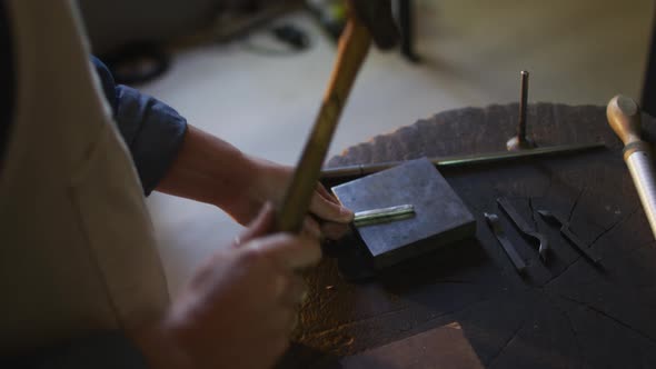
1. Out of the wooden tool handle near (325,126) and the workshop tool near (457,160), which is closer in?
a: the wooden tool handle
b: the workshop tool
a: the wooden tool handle
2. Depth to the metal punch near (570,236), please.
a: 35.5 inches
b: 17.8 inches
c: 141.6 inches
d: 70.9 inches
a: 35.5 inches
3. What's the z-distance of the anvil block from the camera?
a: 24.3 inches
b: 34.8 inches
c: 11.8 inches
d: 17.0 inches
b: 34.8 inches
4. How far is the workshop tool near (457,160) away from the anvil block near (415,229)?
a: 5.2 inches
b: 1.5 inches
c: 3.4 inches
d: 2.2 inches
a: 5.2 inches
5. What's the distance to the spot at pixel (373,288) from the camera position?
a: 71.5 inches
b: 8.0 inches
c: 16.5 inches
d: 34.4 inches
d: 34.4 inches
